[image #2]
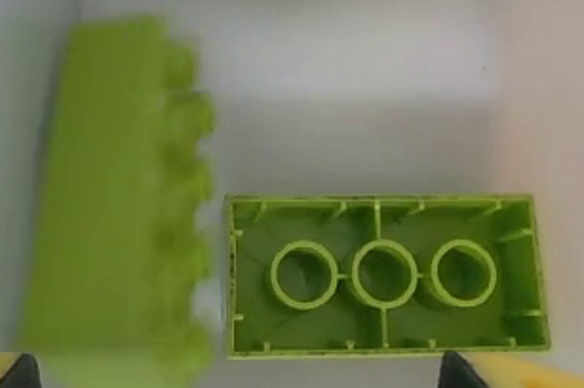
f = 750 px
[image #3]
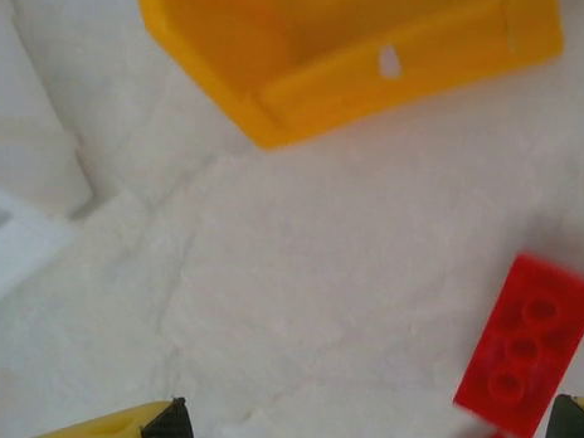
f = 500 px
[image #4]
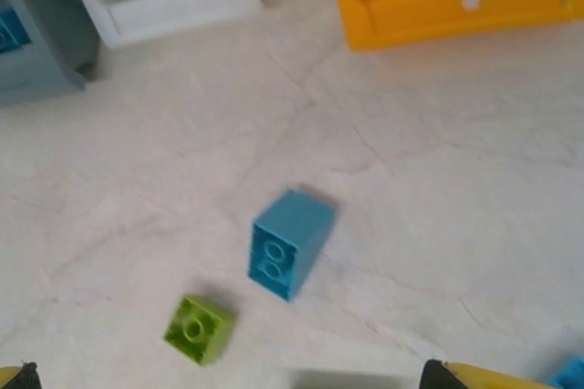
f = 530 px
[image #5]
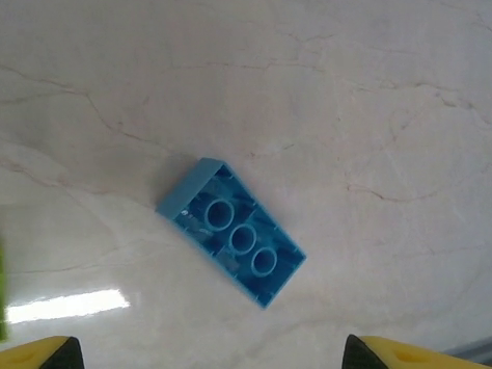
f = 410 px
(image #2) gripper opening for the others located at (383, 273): 3.0cm
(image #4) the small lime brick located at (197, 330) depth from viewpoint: 32.4cm
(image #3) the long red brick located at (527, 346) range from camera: 18.0cm
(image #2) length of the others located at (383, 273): 6.1cm
